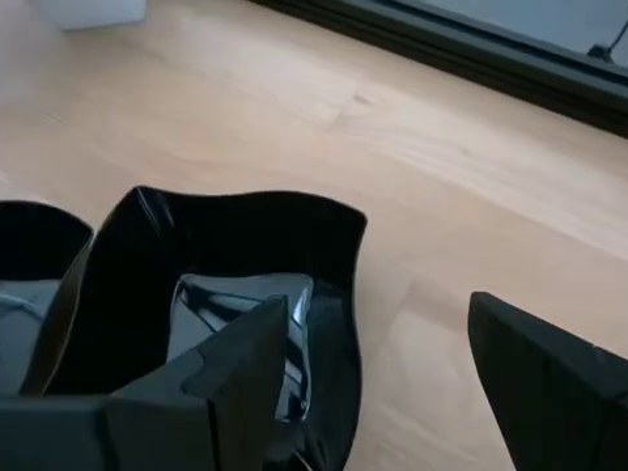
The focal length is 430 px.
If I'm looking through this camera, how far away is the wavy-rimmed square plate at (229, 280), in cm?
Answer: About 17.2 centimetres.
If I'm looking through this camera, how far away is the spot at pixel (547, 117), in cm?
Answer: About 20.1 centimetres.
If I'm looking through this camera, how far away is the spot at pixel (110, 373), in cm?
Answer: About 14.2 centimetres.
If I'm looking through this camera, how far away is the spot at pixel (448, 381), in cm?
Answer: About 15.0 centimetres.
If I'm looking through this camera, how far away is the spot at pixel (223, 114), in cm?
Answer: About 21.9 centimetres.
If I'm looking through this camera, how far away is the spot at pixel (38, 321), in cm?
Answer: About 16.9 centimetres.
